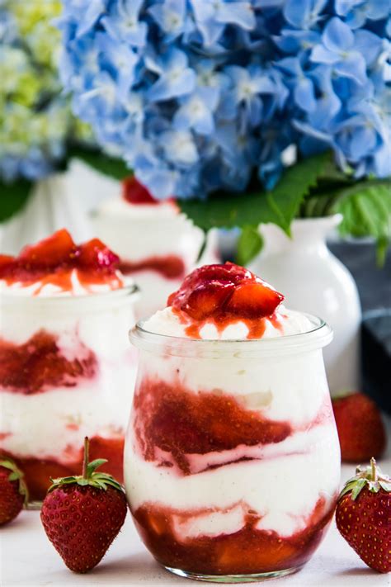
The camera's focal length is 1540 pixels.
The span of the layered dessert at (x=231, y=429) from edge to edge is 7.0 centimetres.
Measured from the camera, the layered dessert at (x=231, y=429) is 51.1 centimetres away.
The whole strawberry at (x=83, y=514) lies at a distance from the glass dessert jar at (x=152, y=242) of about 30.5 centimetres.
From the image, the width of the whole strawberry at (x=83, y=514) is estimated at 2.8 centimetres.
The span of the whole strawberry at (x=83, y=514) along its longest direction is 4.5 centimetres.
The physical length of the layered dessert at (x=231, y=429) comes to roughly 10.6 centimetres.
